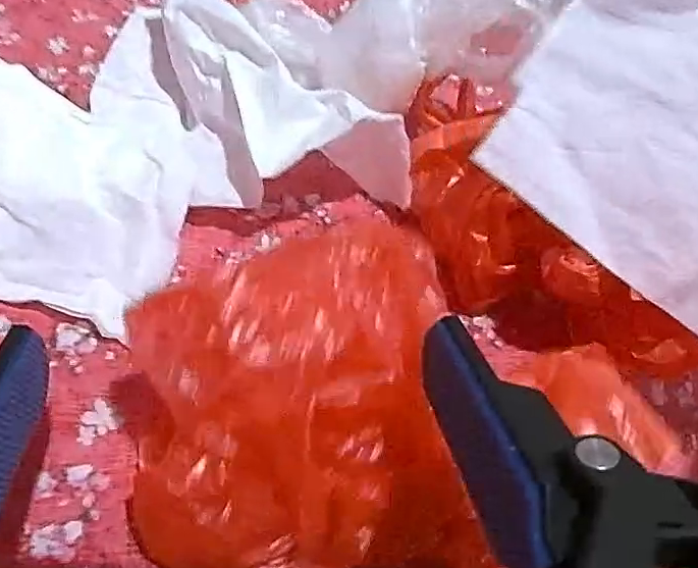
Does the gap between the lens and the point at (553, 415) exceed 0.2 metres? No
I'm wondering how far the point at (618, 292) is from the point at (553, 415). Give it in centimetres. About 10.1 centimetres
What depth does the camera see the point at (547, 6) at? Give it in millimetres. About 198 millimetres
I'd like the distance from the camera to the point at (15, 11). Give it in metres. About 0.232 metres
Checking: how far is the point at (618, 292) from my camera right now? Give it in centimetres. About 17.9 centimetres
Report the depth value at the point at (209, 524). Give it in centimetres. About 12.1 centimetres
